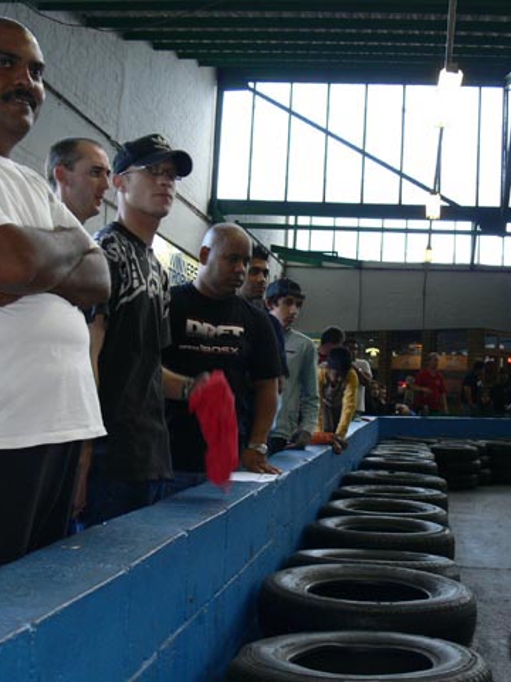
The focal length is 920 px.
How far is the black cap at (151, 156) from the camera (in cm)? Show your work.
Edge pixels: (114, 157), (192, 163)
True size ≈ 23.4 cm
Size in pixels = √((192 − 114)² + (163 − 157)²) = 78 px
Distance from the camera = focal length × true size ÷ size in pixels = 920 × 23.4 ÷ 78 = 276.0 cm
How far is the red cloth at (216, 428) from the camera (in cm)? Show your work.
Edge pixels: (202, 376), (229, 480)
True size ≈ 31.0 cm
Size in pixels = √((229 − 202)² + (480 − 376)²) = 107 px
Distance from the camera = focal length × true size ÷ size in pixels = 920 × 31.0 ÷ 107 = 266.5 cm
